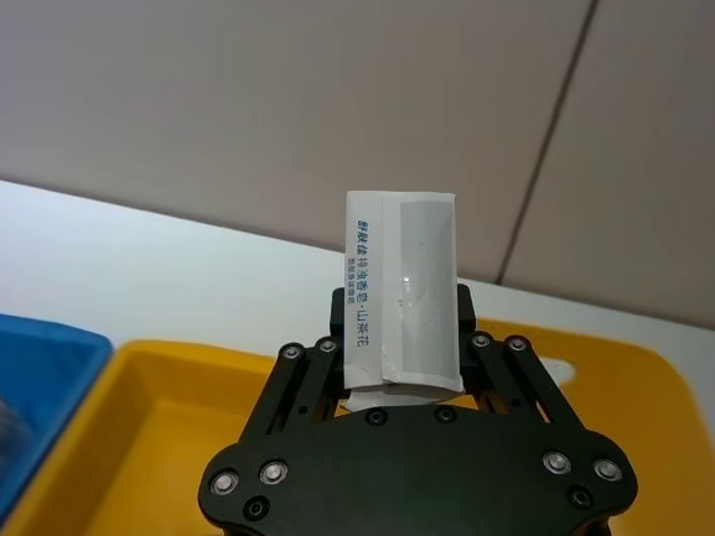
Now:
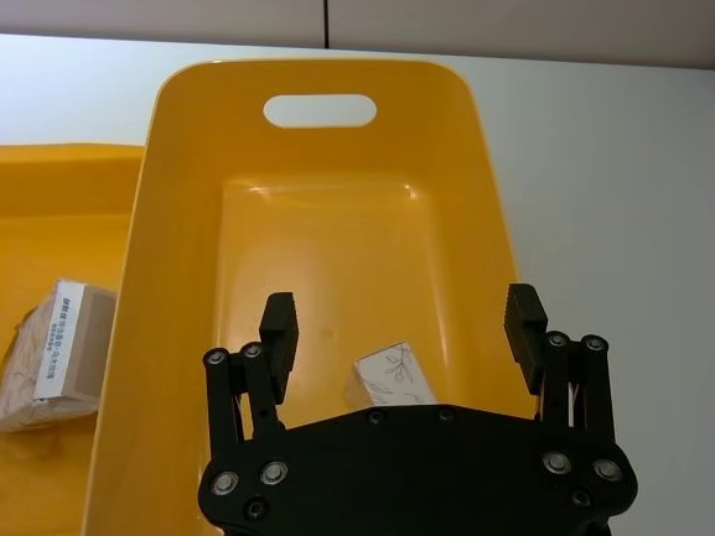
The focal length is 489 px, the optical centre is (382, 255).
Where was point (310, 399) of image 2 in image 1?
out of view
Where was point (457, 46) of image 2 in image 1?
[627, 299]
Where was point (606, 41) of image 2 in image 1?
out of view
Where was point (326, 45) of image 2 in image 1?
[499, 280]
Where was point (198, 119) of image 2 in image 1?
hidden
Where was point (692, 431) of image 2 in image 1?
out of view
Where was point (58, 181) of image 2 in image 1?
[255, 388]
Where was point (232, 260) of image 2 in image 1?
hidden
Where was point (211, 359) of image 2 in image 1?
on the gripper
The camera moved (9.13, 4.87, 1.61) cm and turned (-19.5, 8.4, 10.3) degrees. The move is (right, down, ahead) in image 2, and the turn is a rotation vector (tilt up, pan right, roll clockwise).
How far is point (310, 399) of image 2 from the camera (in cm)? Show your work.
In image 1: out of view, so can't triangulate
Depth by eye ≈ 33.4 cm
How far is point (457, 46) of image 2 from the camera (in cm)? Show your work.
In image 1: (627, 299)
Lens distortion: small
With the camera's turn undone = (627, 299) rotated by (19.5, -8.4, -10.3) degrees = (540, 95)
Disparity in x = 540 − 457 = 83 px
Pixels from centre = 540 − 382 = 158 px
Depth = (focal length × move right − pixels from centre × move ahead) ÷ disparity = (489 × 9.13 − 158 × 1.61) ÷ 83 = (4464.57 − 254.38) ÷ 83 = 4210.19 ÷ 83 = 50.7 cm
